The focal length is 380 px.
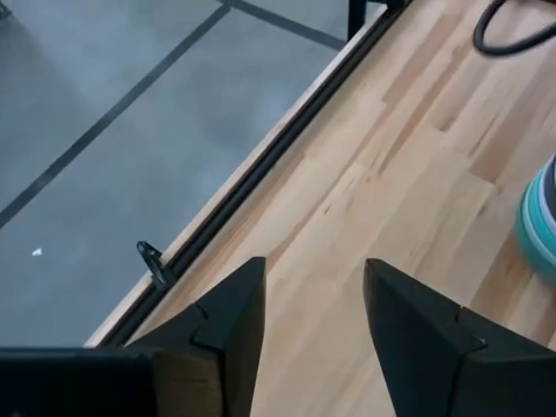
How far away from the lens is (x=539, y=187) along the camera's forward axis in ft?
1.221

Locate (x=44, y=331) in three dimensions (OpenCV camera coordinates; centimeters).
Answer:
(-89.5, 47.3, 144.4)

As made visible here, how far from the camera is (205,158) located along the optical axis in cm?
169.4

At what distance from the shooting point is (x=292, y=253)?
0.501 m

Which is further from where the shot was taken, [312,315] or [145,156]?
[145,156]

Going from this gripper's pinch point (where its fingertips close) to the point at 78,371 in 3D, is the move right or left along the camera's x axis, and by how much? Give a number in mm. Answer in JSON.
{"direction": "left", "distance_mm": 32}

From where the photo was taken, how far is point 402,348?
8.0 cm

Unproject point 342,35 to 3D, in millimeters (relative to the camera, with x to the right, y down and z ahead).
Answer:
(331, -891, 1920)

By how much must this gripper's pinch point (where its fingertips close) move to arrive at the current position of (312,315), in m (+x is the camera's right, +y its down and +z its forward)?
(0.029, 0.112, 0.351)

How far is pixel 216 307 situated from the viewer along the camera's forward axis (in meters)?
0.074

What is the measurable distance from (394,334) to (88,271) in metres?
1.666

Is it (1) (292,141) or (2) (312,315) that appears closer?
(2) (312,315)

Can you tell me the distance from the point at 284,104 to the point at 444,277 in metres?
1.439

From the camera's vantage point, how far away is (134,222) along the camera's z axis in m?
1.599

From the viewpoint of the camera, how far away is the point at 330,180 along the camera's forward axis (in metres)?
0.541

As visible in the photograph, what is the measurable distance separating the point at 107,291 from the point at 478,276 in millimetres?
1399

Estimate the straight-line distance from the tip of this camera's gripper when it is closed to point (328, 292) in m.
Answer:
0.375

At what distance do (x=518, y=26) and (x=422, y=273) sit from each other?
47.4 cm

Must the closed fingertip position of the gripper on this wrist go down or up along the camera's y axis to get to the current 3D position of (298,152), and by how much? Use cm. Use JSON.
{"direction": "up", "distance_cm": 10.5}

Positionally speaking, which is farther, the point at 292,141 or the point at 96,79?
the point at 96,79

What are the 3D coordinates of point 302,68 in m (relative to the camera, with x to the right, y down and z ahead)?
(0.124, -0.690, 1.853)

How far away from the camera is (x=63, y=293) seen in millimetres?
1503

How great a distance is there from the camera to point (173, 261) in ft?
1.666

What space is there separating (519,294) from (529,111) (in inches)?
11.09

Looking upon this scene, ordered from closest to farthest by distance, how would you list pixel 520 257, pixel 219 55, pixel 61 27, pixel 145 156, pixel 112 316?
pixel 520 257 < pixel 112 316 < pixel 145 156 < pixel 219 55 < pixel 61 27

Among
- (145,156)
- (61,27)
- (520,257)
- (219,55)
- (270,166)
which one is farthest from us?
(61,27)

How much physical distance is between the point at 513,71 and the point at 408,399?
0.658 meters
